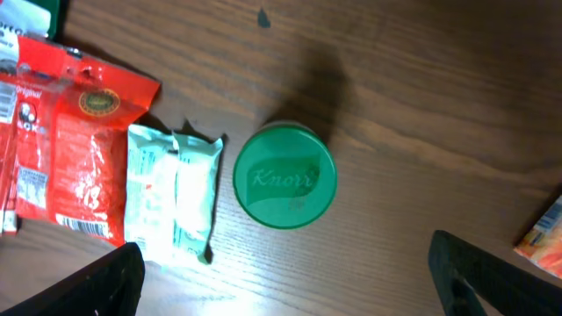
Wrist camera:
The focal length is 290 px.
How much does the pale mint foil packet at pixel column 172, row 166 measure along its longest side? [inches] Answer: about 4.8 in
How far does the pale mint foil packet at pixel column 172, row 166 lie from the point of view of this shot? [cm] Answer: about 23.8 cm
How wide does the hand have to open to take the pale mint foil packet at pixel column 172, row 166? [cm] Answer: about 7.2 cm
